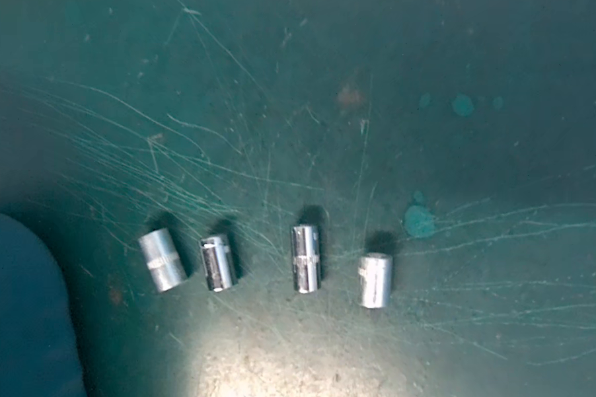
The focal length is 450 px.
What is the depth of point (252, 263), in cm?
19.1
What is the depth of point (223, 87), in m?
0.184
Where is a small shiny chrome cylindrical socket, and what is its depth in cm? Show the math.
Position in the image: (156, 244)
Edge pixels: (152, 232), (173, 287)
Size in the image = √((173 - 152)² + (287 - 232)²) = 59 px
Physical size ≈ 2.3 cm
Depth = focal length × physical size / size in the image = 450 × 2.3 / 59 = 17.5 cm
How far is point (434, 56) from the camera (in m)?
0.173
